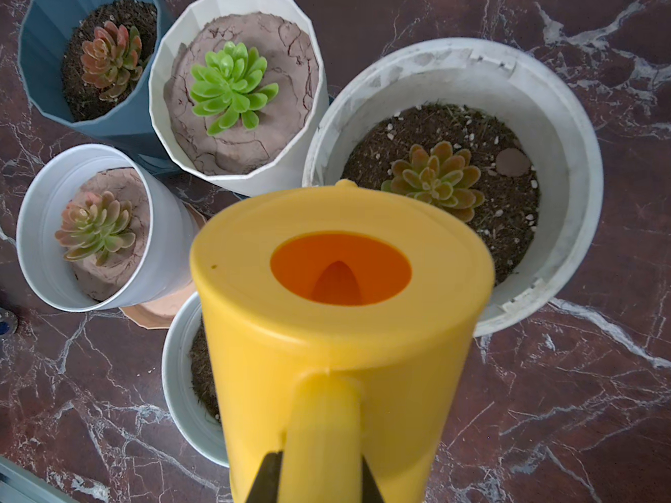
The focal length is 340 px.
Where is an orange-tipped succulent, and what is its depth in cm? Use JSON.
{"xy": [112, 55], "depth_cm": 29.3}
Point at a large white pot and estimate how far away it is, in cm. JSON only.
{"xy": [163, 276], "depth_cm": 30.2}
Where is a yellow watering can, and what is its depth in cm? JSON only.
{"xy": [319, 365], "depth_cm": 7.6}
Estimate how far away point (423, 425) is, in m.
0.096
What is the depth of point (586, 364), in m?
0.308
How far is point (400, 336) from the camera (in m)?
0.077
